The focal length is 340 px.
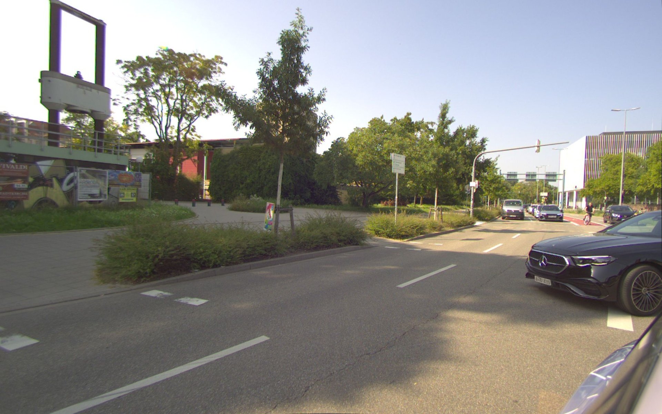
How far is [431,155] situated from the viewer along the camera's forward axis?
61.8ft

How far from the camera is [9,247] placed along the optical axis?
7791 mm

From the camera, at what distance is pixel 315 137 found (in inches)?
351

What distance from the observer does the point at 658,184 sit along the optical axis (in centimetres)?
6459

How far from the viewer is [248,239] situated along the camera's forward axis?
7816 mm

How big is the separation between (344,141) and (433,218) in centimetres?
1399

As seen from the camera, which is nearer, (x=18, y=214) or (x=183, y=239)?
(x=183, y=239)

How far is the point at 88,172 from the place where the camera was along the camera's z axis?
13.3 metres

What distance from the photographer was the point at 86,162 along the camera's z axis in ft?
47.0

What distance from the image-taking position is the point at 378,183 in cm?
3225

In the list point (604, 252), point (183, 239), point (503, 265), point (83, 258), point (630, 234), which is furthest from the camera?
point (503, 265)

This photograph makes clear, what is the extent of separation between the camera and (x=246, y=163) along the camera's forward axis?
34.9 meters

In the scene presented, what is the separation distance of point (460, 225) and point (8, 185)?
21239 mm

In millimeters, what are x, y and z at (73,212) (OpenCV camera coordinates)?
(-9213, 328, 12440)

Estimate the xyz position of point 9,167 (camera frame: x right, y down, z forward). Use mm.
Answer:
(-10579, -1133, 11406)

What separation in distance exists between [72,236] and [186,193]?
3327 cm

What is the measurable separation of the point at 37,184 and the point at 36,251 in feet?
21.7

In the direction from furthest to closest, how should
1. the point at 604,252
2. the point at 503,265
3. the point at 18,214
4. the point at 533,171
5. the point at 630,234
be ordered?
the point at 533,171 > the point at 18,214 > the point at 503,265 > the point at 630,234 > the point at 604,252

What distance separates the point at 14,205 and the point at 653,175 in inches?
3544

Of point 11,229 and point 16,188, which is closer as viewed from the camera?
point 11,229

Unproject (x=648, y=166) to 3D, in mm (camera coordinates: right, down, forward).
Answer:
(67459, -7434, 71777)

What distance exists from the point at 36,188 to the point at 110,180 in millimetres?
2419
